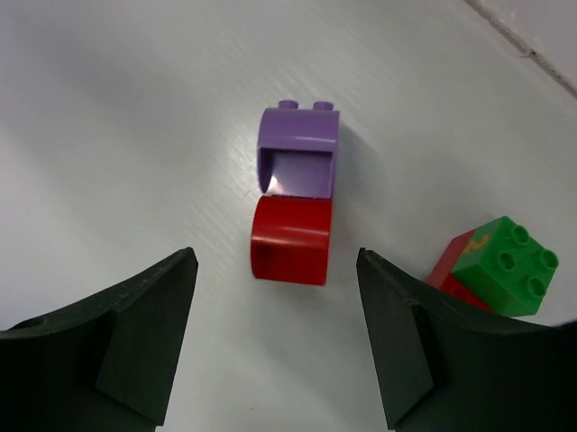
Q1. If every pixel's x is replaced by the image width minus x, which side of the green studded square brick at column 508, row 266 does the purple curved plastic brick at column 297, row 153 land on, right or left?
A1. Right.

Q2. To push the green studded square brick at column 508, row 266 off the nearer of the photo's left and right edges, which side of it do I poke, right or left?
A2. Left.

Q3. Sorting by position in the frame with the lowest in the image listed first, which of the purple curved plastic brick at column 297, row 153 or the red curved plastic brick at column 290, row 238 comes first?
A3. The red curved plastic brick.

